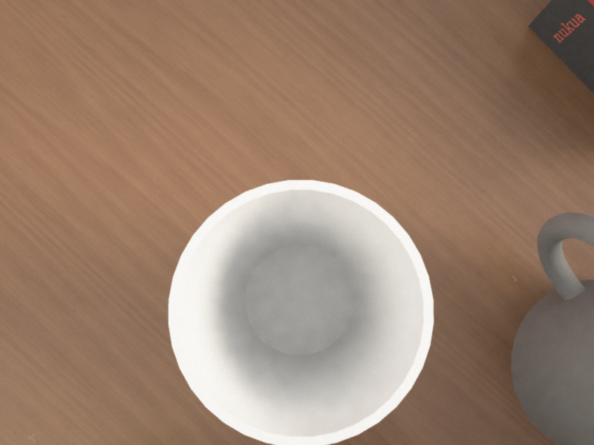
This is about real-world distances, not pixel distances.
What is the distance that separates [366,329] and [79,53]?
0.194 metres

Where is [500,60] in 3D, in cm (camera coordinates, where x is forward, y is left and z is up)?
(31.4, -10.1, 8.0)

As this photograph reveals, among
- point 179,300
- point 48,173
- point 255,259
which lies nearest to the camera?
point 179,300

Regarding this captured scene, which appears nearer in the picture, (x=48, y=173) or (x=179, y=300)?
(x=179, y=300)

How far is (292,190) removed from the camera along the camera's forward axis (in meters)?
0.201

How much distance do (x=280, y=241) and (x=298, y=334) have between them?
0.155 ft

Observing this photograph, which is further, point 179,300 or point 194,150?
point 194,150

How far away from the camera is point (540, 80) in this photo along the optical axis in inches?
12.33

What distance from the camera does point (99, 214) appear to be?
307 millimetres

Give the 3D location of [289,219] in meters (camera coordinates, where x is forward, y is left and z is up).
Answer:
(0.242, 0.003, 0.001)

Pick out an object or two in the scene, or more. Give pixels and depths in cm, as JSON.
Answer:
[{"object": "cup", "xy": [301, 313], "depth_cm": 29.9}]

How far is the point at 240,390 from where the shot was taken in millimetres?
219

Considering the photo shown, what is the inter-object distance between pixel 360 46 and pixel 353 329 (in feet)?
0.455

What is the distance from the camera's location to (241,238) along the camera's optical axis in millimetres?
238

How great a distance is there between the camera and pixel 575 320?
0.251 metres

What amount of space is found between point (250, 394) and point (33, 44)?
0.209m

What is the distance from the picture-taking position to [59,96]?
31.2 centimetres

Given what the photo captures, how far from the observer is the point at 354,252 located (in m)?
0.261
